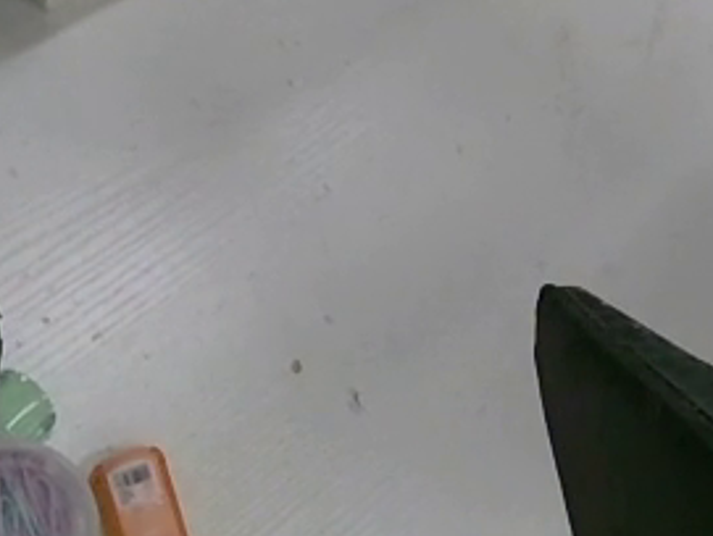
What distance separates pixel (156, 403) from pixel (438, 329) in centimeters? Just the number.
12.1
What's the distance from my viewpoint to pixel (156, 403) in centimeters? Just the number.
38.7
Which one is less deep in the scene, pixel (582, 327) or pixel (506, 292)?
pixel (582, 327)
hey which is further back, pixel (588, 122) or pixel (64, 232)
pixel (588, 122)
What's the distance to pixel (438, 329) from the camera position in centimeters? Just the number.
43.4
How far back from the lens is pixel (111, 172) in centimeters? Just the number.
40.9
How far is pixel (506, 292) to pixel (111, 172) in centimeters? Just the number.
17.5
